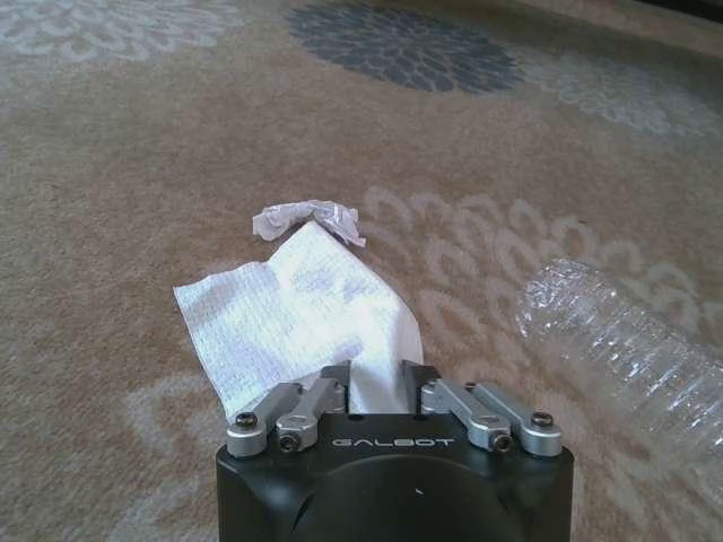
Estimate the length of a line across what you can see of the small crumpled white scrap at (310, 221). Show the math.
Physical size ~ 7.3 cm
Edges: (253, 218), (357, 224)
Size in pixels = sqrt((357 - 253)**2 + (224 - 218)**2) = 104 px
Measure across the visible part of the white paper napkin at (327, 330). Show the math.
Physical size ~ 11.4 cm
Edges: (212, 385), (399, 297)
Size in pixels = sqrt((399 - 212)**2 + (385 - 297)**2) = 207 px
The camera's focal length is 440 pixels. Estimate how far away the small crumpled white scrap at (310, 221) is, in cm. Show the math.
Depth = focal length * physical size / size in pixels = 440 * 7.3 / 104 = 30.9 cm
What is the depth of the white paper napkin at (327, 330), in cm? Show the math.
Depth = focal length * physical size / size in pixels = 440 * 11.4 / 207 = 24.2 cm
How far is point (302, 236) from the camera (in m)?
0.302
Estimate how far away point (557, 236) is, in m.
0.378
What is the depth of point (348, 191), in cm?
37.2
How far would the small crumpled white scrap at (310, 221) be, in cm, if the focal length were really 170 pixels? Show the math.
Depth = focal length * physical size / size in pixels = 170 * 7.3 / 104 = 11.9 cm
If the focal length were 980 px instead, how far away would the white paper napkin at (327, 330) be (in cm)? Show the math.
Depth = focal length * physical size / size in pixels = 980 * 11.4 / 207 = 54.0 cm
